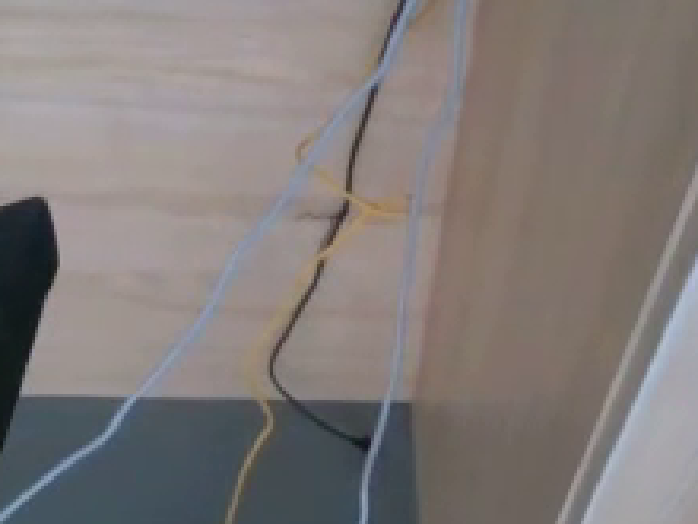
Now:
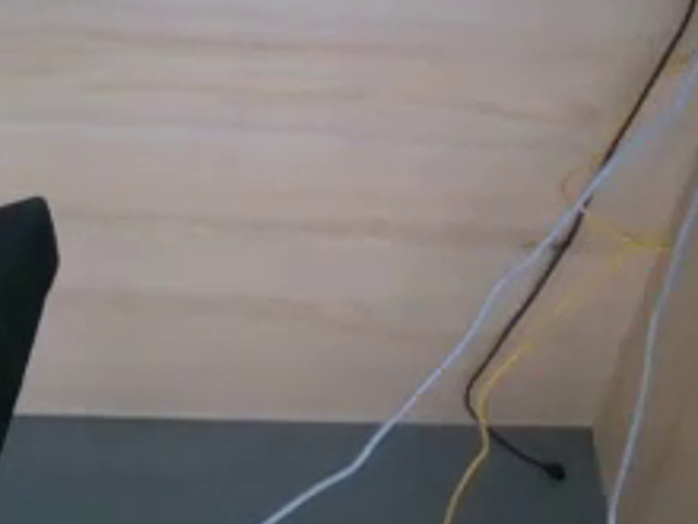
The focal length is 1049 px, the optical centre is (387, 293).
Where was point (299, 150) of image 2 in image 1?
[55, 119]
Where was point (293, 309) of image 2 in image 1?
[85, 281]
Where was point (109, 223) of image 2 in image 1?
out of view
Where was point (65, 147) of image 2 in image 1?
out of view
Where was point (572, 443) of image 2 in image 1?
[386, 419]
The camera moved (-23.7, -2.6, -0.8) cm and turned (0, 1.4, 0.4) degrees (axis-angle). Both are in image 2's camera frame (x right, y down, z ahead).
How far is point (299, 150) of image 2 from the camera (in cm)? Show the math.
Match in image 1: (55, 119)
Lens distortion: small
With the camera's turn undone = (55, 119) rotated by (0, -1.4, -0.4) degrees = (25, 120)
Shift in x = 25 - 299 = -274 px
Pixels from centre = 25 - 387 = -362 px
Depth = (focal length · move right - pixels from centre · move ahead) / shift = (1049 · (-23.7) - (-362) · (-0.8)) / (-274) = (-24861.3 - 289.6) / (-274) = -25150.9 / (-274) = 91.8 cm
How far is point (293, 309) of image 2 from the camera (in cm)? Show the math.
Match in image 1: (85, 281)
Lens distortion: small
With the camera's turn undone = (85, 281) rotated by (0, -1.4, -0.4) degrees = (57, 283)
Shift in x = 57 - 293 = -236 px
Pixels from centre = 57 - 387 = -330 px
Depth = (focal length · move right - pixels from centre · move ahead) / shift = (1049 · (-23.7) - (-330) · (-0.8)) / (-236) = (-24861.3 - 264) / (-236) = -25125.3 / (-236) = 106.5 cm
